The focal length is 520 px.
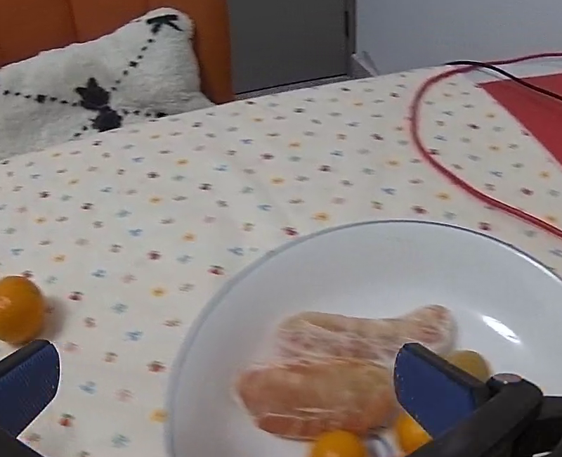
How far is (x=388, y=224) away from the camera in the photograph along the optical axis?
0.28m

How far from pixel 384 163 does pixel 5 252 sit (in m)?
0.29

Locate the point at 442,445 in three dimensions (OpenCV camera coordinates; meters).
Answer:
(0.024, 0.032, 0.071)

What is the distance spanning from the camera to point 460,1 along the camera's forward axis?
47.62 inches

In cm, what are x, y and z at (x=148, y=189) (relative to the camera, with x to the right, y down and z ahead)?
(-9.8, -2.9, 38.1)

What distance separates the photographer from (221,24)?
767mm

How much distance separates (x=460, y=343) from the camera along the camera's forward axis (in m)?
0.26

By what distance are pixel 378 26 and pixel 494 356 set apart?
168.5 centimetres

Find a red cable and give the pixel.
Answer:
(477, 192)

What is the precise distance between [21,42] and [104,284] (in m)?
0.61

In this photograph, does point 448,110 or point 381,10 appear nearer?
point 448,110

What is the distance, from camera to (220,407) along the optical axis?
22.5cm

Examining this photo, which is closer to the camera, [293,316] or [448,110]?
[293,316]

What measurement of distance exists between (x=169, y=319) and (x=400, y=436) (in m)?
0.14

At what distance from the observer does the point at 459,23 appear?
1.25m

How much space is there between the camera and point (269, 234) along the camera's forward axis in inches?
13.33

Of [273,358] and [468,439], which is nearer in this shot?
[468,439]

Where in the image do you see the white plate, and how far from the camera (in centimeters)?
[350,248], 27.9 centimeters

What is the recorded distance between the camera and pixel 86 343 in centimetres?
27.9
